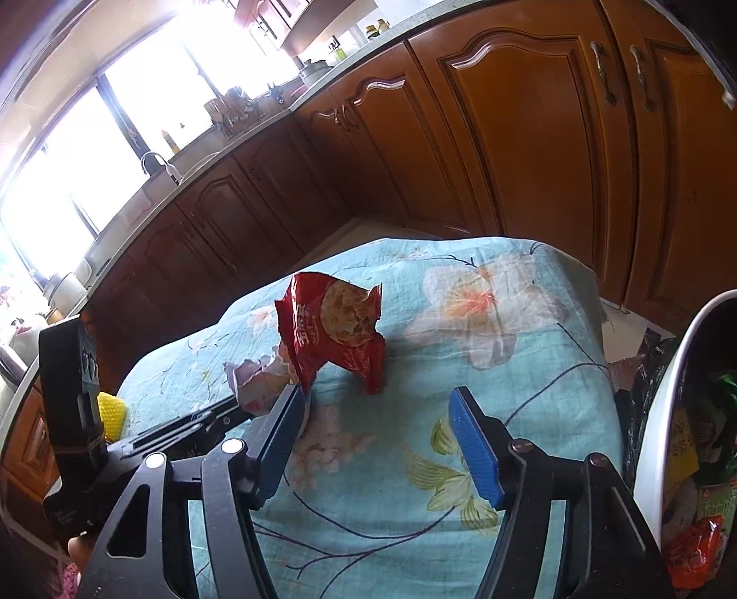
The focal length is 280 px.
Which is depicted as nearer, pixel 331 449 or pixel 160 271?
pixel 331 449

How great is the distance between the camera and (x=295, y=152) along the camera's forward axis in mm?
1164

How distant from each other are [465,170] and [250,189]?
0.985 metres

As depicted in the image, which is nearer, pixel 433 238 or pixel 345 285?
pixel 345 285

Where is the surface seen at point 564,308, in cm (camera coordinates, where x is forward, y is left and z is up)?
(14.8, -11.9, 0.5)

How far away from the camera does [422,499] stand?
4.60 inches

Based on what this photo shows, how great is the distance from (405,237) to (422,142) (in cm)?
48.0

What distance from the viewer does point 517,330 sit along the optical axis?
0.498 ft

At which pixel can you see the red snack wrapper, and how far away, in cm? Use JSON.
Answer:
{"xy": [337, 332], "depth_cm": 16.6}

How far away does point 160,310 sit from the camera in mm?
1148

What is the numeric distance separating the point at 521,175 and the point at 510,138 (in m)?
0.094

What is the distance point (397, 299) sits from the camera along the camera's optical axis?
8.72 inches

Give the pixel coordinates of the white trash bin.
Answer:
[669, 415]

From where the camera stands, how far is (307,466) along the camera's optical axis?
158 mm

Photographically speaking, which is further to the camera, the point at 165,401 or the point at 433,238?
the point at 433,238

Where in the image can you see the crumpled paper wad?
(259, 383)

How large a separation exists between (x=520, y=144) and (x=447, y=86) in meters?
0.208

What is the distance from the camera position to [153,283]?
3.552ft

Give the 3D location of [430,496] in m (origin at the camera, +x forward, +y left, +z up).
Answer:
(0.116, -0.028, -0.087)

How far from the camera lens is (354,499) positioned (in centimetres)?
13.1
